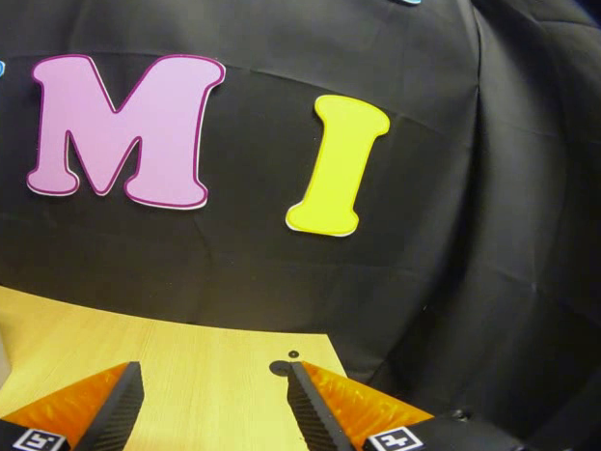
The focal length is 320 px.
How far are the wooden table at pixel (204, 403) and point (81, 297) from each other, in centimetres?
about 39.0 cm

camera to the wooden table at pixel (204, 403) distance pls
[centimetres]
about 41.0 cm

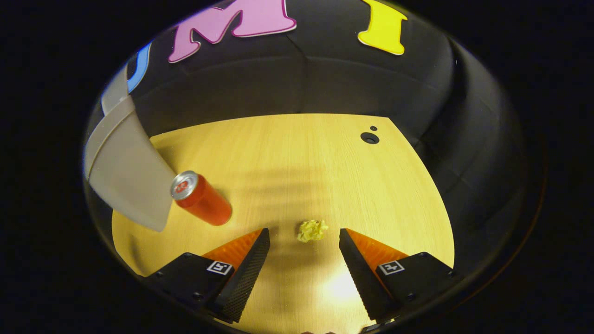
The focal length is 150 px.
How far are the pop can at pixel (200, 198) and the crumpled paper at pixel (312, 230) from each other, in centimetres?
about 15.7 cm

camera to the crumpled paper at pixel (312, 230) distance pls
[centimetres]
about 18.8 cm

